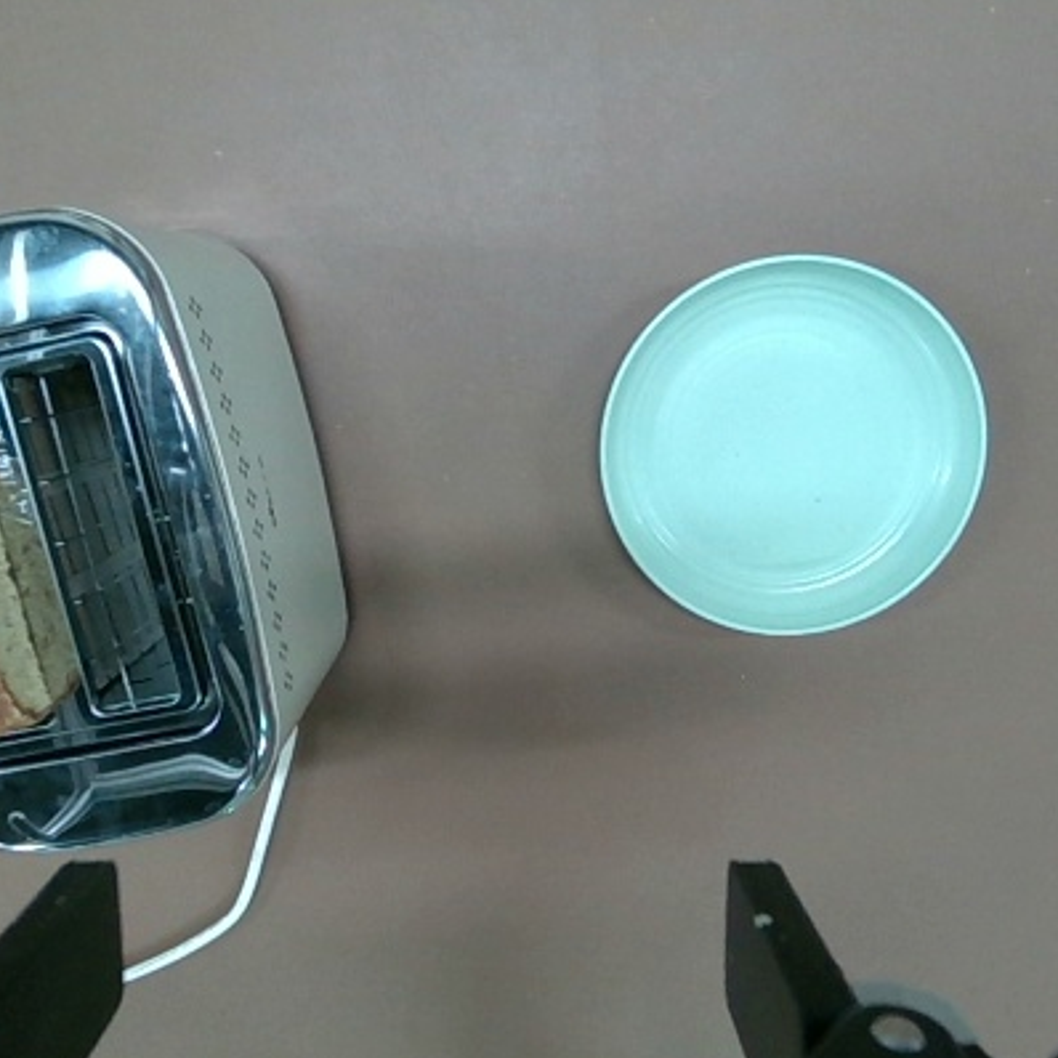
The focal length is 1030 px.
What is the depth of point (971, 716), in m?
0.577
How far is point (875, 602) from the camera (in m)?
0.547
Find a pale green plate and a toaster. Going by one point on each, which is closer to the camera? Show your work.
Pale green plate: at (793, 426), depth ≈ 54.6 cm
Toaster: at (115, 362), depth ≈ 37.8 cm
Depths: 37.8 < 54.6
Closer to the camera: toaster
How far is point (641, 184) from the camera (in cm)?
53.1
